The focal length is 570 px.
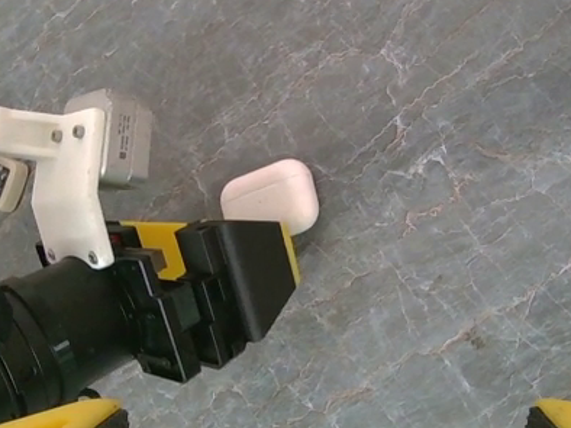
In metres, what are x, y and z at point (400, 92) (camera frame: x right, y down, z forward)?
(0.068, -0.071, 0.328)

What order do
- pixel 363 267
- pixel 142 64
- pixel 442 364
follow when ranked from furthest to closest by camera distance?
pixel 142 64 > pixel 363 267 > pixel 442 364

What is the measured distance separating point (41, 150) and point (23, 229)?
8.34 inches

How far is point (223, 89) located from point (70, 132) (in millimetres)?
149

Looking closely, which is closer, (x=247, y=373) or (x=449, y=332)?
(x=449, y=332)

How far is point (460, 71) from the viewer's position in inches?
12.36

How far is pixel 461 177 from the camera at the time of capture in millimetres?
305

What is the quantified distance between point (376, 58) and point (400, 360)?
176mm

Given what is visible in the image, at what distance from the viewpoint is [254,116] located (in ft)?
1.210

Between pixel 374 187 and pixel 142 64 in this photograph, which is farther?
pixel 142 64

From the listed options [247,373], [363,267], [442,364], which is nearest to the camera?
[442,364]

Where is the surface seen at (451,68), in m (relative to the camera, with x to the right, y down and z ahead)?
(0.095, -0.083, 0.317)

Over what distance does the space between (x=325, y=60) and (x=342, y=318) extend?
0.520 feet

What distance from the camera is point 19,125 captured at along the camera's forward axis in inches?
9.83

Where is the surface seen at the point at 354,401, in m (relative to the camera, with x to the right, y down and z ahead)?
(0.038, 0.104, 0.312)

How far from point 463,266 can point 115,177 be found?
18.0 centimetres

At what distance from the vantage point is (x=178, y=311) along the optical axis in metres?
0.241

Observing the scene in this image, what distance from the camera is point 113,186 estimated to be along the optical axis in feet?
0.844

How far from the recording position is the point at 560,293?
27.5 centimetres

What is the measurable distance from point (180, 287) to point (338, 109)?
15.8 centimetres

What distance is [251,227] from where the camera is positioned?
264 millimetres

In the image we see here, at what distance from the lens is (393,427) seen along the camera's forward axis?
30.1 cm

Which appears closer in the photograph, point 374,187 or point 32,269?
point 374,187
